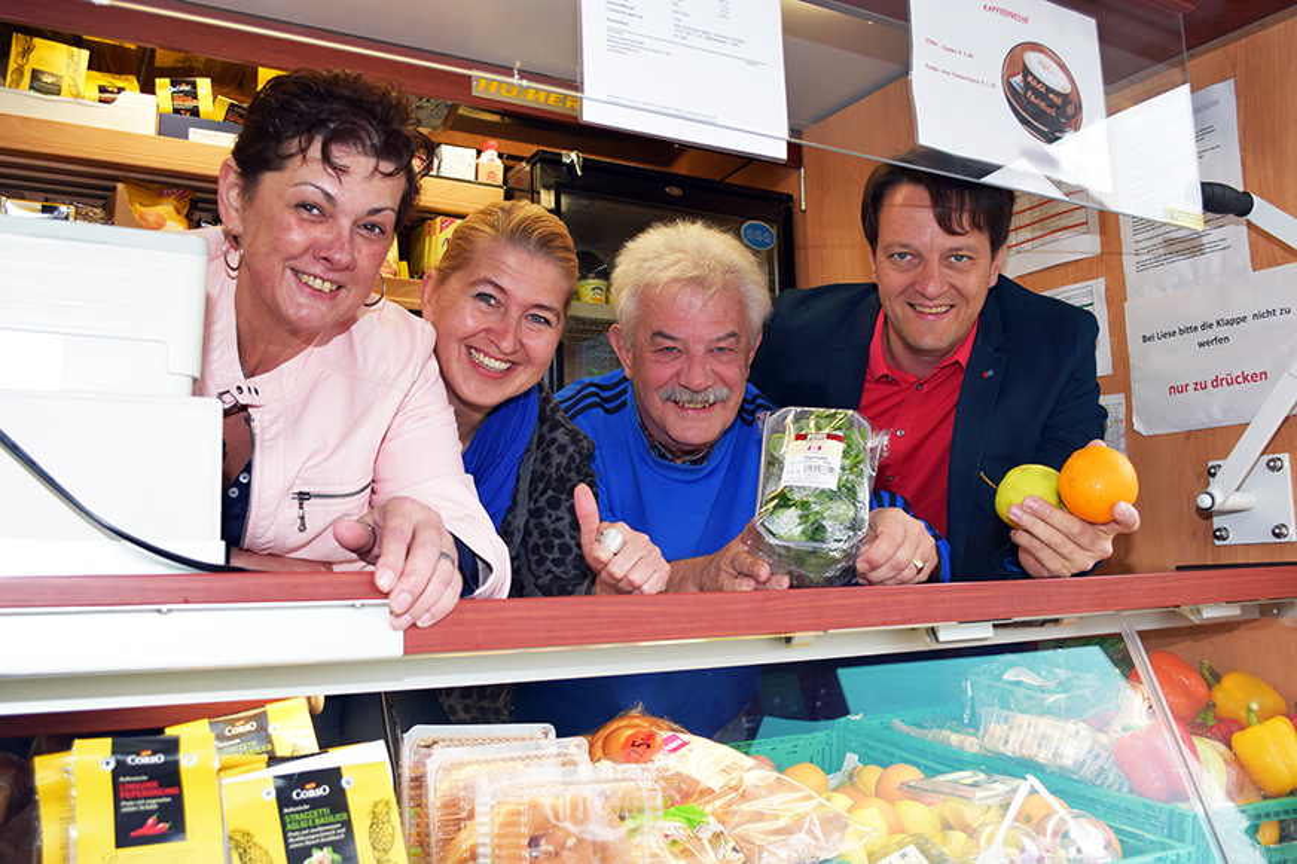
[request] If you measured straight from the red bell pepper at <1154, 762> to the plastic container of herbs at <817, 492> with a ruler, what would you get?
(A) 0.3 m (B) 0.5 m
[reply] B
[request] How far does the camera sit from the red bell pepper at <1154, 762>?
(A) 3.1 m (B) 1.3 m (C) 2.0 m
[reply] B
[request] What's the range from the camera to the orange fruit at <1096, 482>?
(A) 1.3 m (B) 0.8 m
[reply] A
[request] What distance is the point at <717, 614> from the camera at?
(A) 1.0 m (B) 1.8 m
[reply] A
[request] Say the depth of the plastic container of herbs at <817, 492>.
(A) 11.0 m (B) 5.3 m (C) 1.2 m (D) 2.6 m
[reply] C
